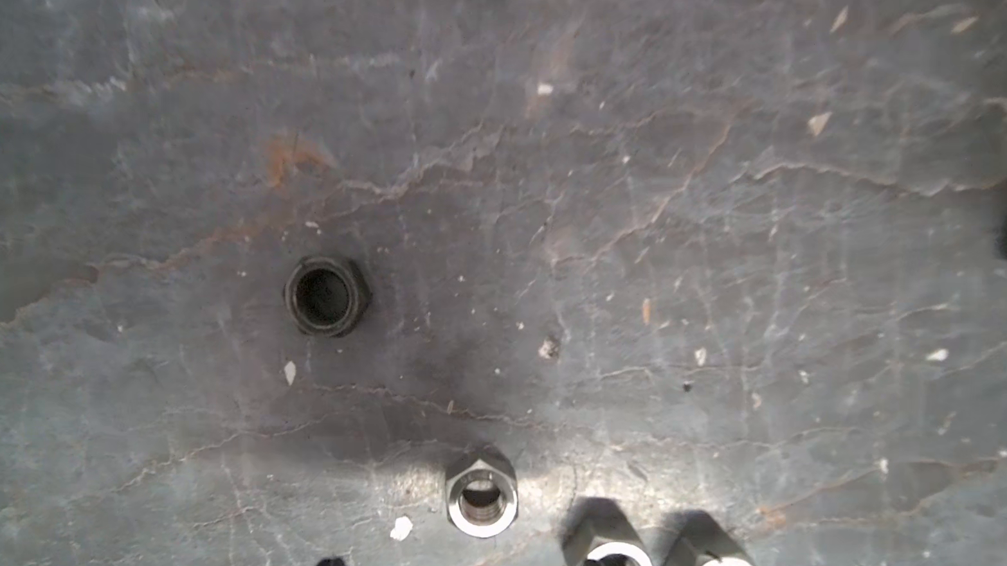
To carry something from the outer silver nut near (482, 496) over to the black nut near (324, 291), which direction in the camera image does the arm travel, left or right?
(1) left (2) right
1
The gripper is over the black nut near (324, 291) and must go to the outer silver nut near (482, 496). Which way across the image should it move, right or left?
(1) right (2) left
1
